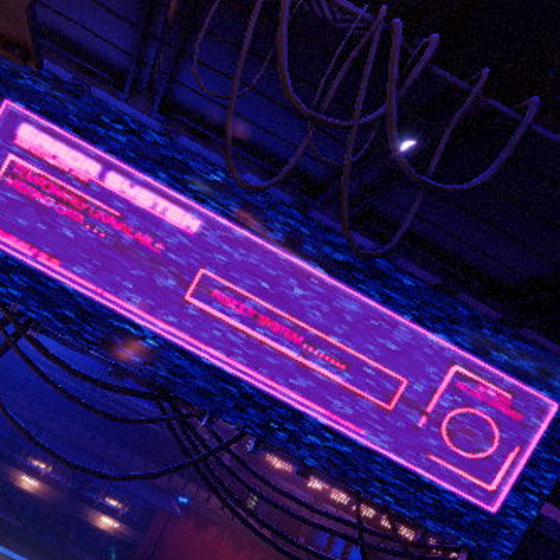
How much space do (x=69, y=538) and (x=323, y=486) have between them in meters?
15.2

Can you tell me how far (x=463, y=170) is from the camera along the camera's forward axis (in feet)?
29.1

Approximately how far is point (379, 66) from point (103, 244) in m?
5.84

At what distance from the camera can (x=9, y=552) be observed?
28.4ft

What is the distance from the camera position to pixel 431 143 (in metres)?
8.53

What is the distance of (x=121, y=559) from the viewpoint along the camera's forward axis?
31198 millimetres

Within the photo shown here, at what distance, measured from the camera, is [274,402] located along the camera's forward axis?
36.5ft

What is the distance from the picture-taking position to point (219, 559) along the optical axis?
32.5 metres

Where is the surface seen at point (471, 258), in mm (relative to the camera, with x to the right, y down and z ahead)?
(3583, -488, 11317)

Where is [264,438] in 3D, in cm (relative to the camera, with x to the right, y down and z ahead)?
(-41, 311, 1121)

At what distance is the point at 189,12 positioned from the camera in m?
7.28

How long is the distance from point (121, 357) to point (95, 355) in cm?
150

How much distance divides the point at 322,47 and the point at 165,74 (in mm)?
2855

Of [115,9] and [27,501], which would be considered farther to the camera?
[27,501]

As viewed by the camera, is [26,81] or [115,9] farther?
[26,81]

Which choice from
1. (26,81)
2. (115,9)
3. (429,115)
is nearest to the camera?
(429,115)

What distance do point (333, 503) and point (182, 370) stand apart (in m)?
28.3

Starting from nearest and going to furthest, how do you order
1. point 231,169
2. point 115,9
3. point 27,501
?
point 231,169
point 115,9
point 27,501

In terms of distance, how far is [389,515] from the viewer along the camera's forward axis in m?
12.2

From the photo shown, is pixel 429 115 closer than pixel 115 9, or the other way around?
pixel 429 115

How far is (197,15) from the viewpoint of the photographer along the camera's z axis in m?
7.63

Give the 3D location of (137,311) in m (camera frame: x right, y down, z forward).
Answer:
(-2.84, 0.61, 10.29)

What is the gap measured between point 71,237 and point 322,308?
5098 mm
